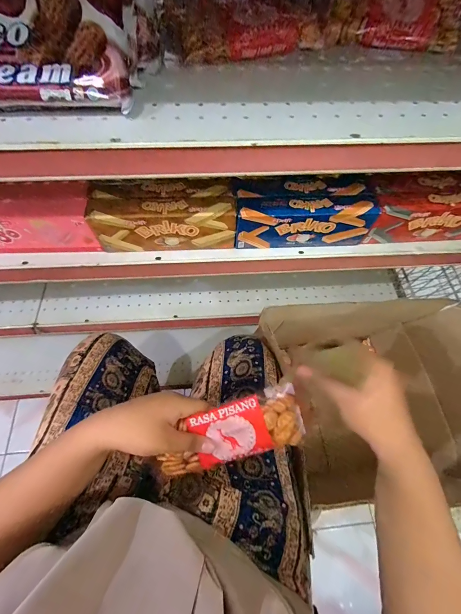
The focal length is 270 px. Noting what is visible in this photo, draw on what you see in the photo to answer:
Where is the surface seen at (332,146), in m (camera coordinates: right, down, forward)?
(0.106, -0.168, 0.286)

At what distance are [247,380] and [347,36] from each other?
1.645 ft

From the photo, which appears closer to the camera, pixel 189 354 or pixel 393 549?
pixel 393 549

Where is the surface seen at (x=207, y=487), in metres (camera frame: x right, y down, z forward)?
(-0.032, 0.253, 0.382)

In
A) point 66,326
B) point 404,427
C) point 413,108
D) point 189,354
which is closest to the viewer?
point 404,427

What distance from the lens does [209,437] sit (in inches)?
12.45

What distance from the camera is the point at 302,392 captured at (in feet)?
1.052

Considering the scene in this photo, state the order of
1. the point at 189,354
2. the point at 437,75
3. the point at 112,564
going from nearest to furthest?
the point at 112,564 < the point at 437,75 < the point at 189,354

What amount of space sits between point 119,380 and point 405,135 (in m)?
0.537

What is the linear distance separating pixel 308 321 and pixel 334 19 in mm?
449

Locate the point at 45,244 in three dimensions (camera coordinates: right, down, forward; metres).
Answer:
(-0.291, -0.098, 0.432)

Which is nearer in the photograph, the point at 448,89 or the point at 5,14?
the point at 5,14

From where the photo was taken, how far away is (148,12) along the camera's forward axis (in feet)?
0.971

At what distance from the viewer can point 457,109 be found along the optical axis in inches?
12.13

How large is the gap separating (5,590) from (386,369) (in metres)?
0.359

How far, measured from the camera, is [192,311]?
0.670 meters

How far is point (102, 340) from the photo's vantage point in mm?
524

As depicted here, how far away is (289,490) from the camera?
405mm

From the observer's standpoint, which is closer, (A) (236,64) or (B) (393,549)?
(B) (393,549)

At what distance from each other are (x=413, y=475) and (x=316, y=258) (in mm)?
331

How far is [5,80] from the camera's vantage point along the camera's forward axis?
0.252 m

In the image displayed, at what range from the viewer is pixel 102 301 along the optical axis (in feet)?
2.188

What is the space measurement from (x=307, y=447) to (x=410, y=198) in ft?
2.339
